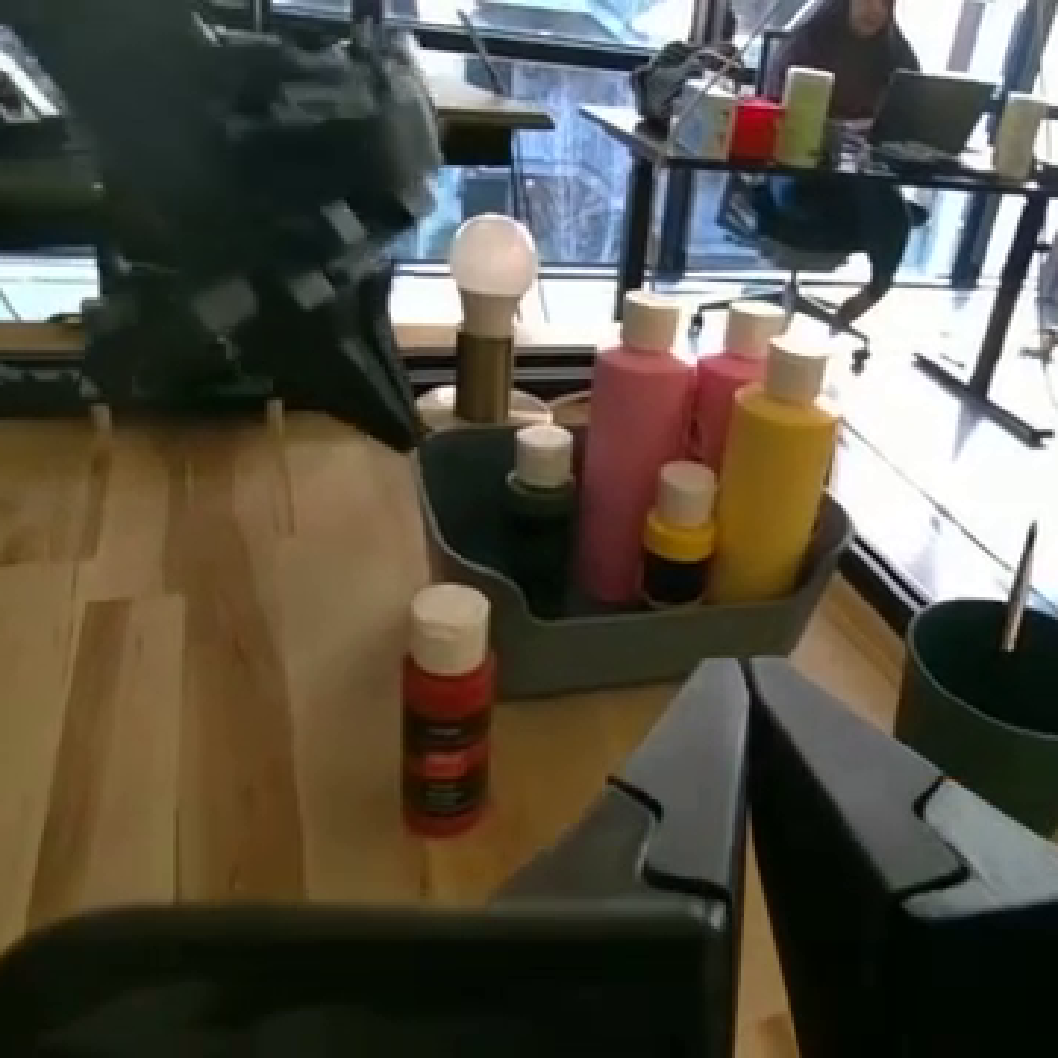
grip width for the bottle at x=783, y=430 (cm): 5
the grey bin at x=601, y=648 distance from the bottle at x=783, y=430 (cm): 13
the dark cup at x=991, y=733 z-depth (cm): 31
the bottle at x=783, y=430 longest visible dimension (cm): 13
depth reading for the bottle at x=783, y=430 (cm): 43
